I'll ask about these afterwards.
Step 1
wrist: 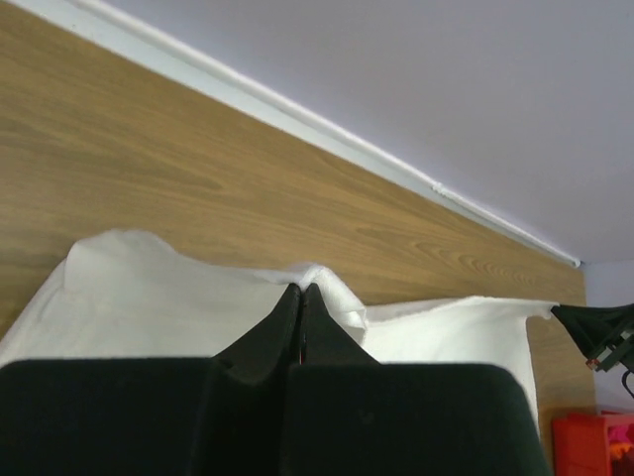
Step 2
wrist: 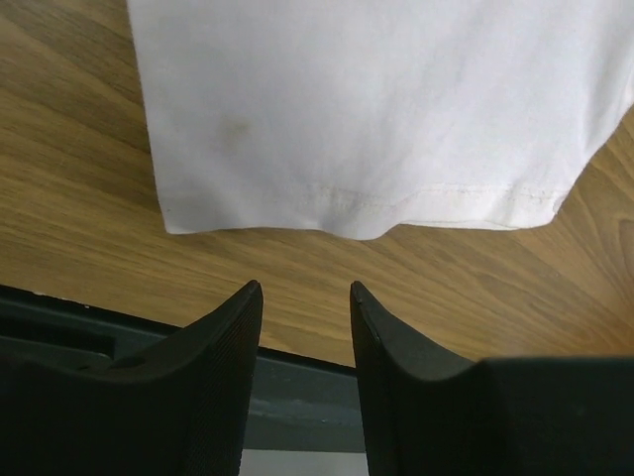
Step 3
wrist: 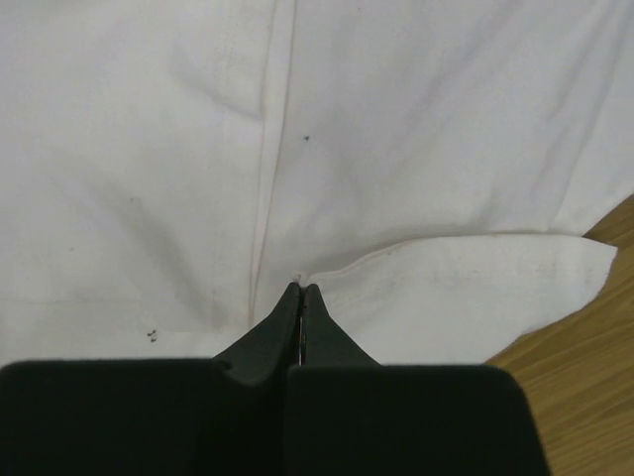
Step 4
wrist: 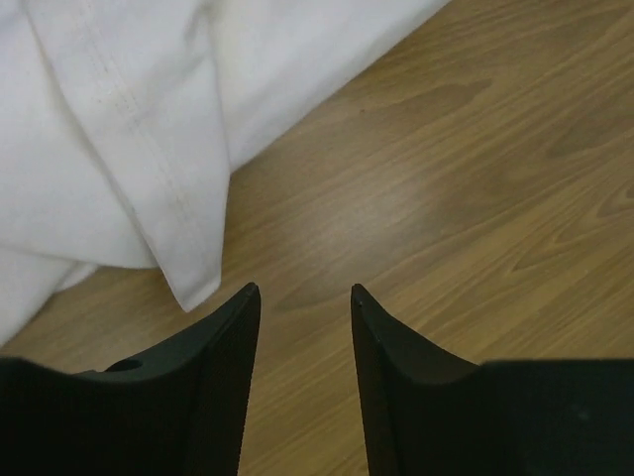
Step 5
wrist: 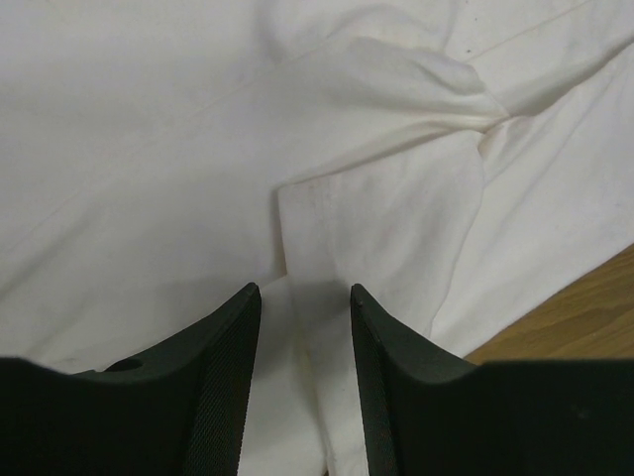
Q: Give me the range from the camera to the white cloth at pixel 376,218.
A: Looks like 16.6 cm.
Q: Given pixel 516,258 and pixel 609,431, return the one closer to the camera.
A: It looks like pixel 609,431 is nearer.
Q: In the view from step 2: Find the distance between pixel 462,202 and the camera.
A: Maybe 17.3 cm.
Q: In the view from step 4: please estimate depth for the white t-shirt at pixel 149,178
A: Maybe 17.9 cm.
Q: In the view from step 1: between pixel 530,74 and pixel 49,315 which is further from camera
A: It's pixel 530,74.
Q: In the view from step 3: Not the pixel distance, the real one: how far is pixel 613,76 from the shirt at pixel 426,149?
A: Just about 9.0 cm.
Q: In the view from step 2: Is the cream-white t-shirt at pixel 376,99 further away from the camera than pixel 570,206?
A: No.
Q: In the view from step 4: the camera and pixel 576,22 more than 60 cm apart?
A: No.
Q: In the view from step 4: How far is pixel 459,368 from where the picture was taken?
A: The camera is 6.9 cm from pixel 459,368.
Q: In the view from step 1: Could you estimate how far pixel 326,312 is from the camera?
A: Looks like 11.1 cm.
